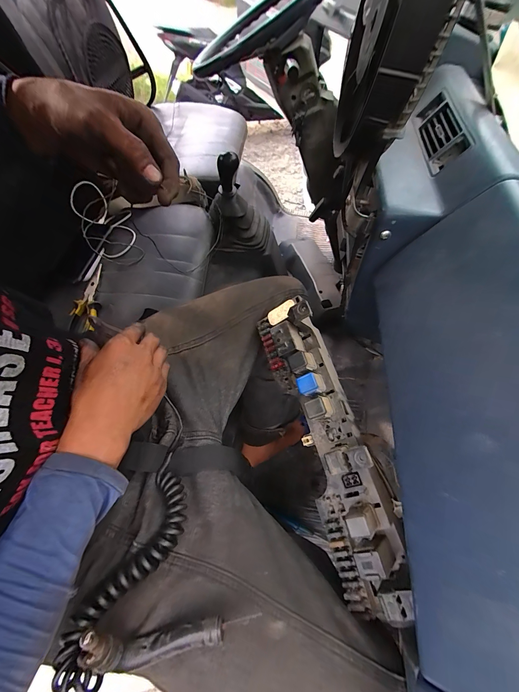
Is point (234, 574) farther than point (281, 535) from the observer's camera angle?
No

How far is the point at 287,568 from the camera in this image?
30.9cm

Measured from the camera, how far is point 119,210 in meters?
0.688

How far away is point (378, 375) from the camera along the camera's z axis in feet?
2.907

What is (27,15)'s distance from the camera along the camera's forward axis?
2.045ft

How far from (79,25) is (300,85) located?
0.597m

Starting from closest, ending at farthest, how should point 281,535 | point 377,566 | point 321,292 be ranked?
point 377,566
point 281,535
point 321,292

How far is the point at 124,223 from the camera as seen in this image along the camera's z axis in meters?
0.675

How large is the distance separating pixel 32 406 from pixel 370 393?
2.773 feet

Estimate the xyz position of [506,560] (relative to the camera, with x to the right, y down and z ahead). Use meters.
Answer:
(0.161, 0.140, 0.182)

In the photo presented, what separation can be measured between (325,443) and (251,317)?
220mm

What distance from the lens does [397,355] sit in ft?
1.046

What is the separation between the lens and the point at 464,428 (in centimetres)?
23.2

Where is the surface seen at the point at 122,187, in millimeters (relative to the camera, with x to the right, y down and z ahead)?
(-155, -181, 316)

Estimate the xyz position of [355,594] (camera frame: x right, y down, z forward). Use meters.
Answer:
(0.108, 0.279, 0.312)

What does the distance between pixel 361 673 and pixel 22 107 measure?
24.30 inches

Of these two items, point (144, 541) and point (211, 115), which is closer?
point (144, 541)

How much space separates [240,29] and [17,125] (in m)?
0.833

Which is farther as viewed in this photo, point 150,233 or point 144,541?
point 150,233

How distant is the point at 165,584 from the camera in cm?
28.4

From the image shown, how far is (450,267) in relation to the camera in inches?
11.75

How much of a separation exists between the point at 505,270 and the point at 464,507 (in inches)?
8.09

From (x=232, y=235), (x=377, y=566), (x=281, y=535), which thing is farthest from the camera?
(x=232, y=235)
